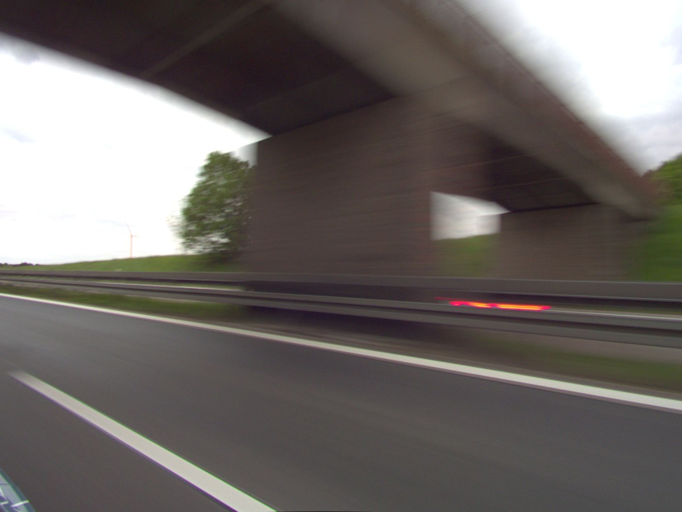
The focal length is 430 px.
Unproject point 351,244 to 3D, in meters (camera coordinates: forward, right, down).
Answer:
(8.61, 0.20, -0.23)

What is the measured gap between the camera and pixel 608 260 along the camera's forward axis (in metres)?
18.4

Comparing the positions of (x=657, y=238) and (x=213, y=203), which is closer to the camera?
(x=657, y=238)

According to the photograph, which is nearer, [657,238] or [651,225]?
[657,238]

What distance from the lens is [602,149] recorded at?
15.7 m

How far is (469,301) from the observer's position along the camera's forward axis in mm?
6777

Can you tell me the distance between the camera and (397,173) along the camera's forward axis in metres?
7.99

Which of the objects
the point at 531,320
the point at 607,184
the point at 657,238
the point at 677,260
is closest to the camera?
the point at 531,320

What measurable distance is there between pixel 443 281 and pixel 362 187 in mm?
2608

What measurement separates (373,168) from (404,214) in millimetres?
1146

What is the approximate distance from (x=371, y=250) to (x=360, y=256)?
0.26m

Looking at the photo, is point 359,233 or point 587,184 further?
point 587,184

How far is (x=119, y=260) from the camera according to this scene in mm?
53995

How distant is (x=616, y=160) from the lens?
56.6ft

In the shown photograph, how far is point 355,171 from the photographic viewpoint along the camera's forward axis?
8.57 m

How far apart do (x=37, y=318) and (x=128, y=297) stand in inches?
138

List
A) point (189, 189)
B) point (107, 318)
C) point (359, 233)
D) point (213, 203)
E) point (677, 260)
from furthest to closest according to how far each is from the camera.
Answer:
point (189, 189) → point (213, 203) → point (677, 260) → point (107, 318) → point (359, 233)

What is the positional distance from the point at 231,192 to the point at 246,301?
3076 cm

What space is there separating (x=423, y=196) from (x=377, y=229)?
1.08 m

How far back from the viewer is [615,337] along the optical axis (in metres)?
5.31

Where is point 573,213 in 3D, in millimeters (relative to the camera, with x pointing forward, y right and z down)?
(19284, 10242, -1813)

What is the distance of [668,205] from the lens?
26744 millimetres

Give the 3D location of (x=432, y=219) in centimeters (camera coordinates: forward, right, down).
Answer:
(751, 158, -62)
